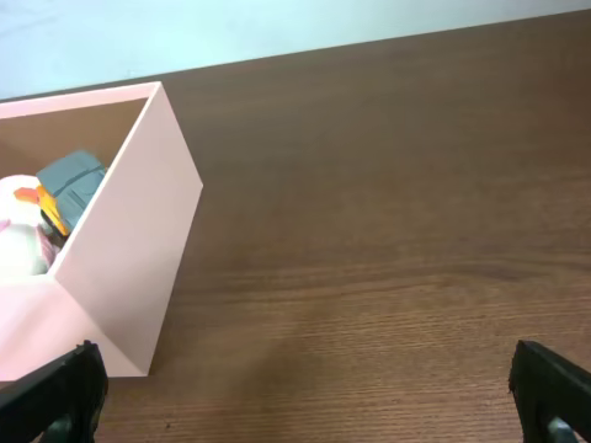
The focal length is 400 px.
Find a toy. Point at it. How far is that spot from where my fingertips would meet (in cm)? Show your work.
Where the fingertips would meet: pixel (297, 366), depth: about 9.5 cm
Toy: pixel (70, 179), depth: about 27.6 cm
Ahead = object depth - fingertip depth = 27.6 - 9.5 = 18.1 cm
Right of the fingertips: about -15.8 cm
Down from the fingertips: about -6.3 cm
Total distance = sqrt(ahead^2 + right^2 + down^2) = sqrt(18.1^2 + (-15.8)^2 + (-6.3)^2) = 24.8 cm
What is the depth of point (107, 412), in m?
0.23
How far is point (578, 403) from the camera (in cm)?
7.2
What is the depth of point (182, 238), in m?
0.32
